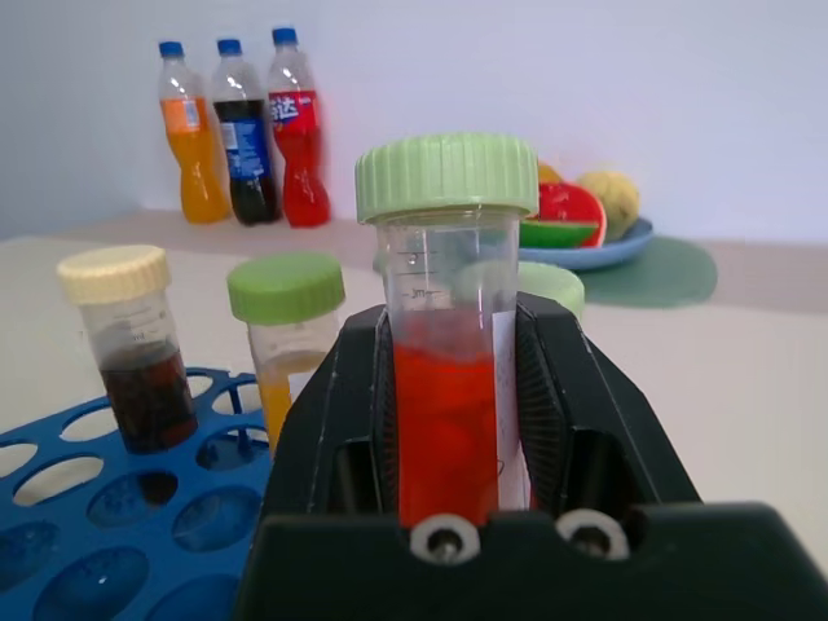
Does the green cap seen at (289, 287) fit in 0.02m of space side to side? no
